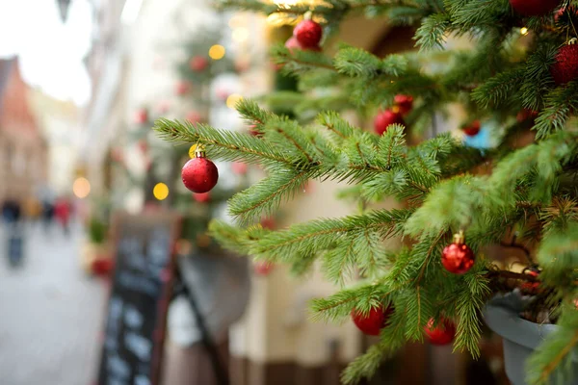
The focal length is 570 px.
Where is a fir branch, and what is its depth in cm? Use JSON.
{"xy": [221, 141], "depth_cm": 82.2}
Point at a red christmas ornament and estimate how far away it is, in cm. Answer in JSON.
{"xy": [199, 173], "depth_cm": 85.6}
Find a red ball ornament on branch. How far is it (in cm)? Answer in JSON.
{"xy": [372, 320], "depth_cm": 96.2}
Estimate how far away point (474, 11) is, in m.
0.89
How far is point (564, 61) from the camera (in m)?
0.86
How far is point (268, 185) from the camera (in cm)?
84.2
